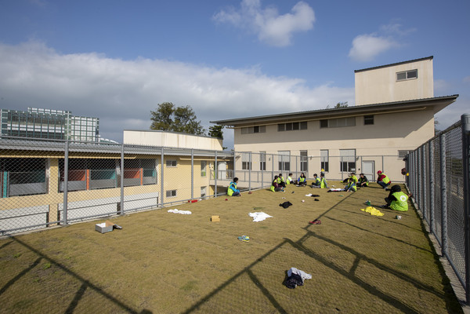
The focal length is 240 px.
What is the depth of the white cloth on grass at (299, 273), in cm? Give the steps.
Edges: (287, 271), (312, 278)
True size ≈ 39.5 cm
Apparent size = √((312 − 287)² + (278 − 271)²) = 26 px
Distance = focal length × true size ÷ apparent size = 240 × 39.5 ÷ 26 = 364.6 cm
